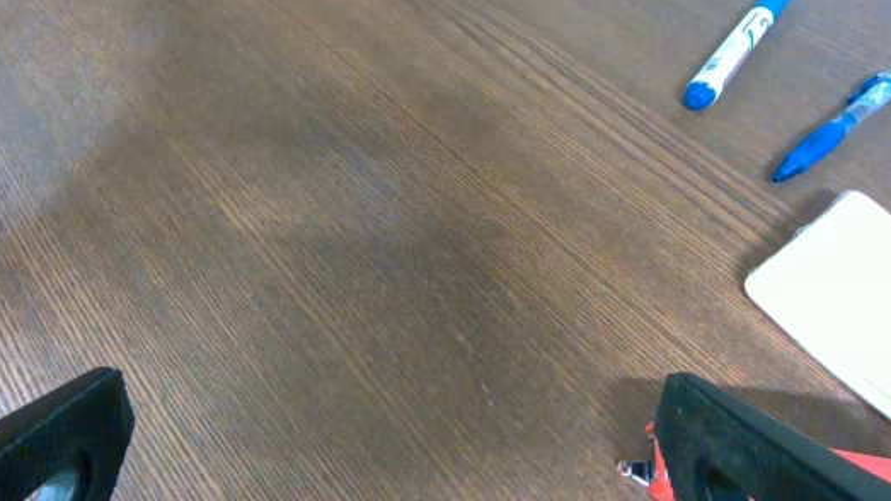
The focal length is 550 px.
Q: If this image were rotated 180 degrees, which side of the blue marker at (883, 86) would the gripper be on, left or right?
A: right
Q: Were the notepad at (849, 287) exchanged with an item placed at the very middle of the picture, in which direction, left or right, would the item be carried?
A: right
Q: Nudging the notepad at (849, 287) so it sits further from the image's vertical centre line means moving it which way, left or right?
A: right
